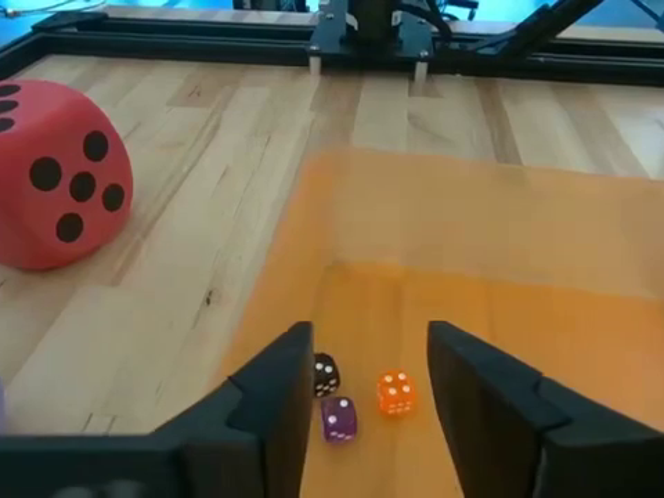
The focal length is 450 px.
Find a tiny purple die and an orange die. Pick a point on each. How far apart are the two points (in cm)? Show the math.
Tiny purple die: at (336, 407), depth ≈ 18.2 cm
Orange die: at (394, 382), depth ≈ 19.3 cm
Difference across the image ≈ 2.6 cm
Depth difference = 19.3 − 18.2 = 1.1 cm
Distance = √(difference across the image² + depth difference²) = √(2.6² + 1.1²) = 2.8 cm
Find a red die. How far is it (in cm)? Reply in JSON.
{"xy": [17, 158], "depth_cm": 20.8}
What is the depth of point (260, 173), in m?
0.325
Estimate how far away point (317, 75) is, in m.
0.454
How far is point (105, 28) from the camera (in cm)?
52.2
